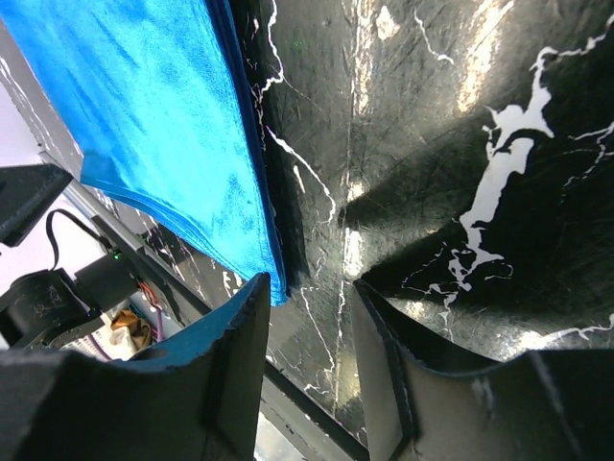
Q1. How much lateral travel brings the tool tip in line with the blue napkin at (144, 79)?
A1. Looks like 77 millimetres to the left.

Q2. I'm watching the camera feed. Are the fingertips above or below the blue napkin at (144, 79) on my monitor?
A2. The fingertips appear below the blue napkin at (144, 79) in the image.

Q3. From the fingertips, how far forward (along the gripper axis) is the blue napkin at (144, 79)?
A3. Something like 90 millimetres.

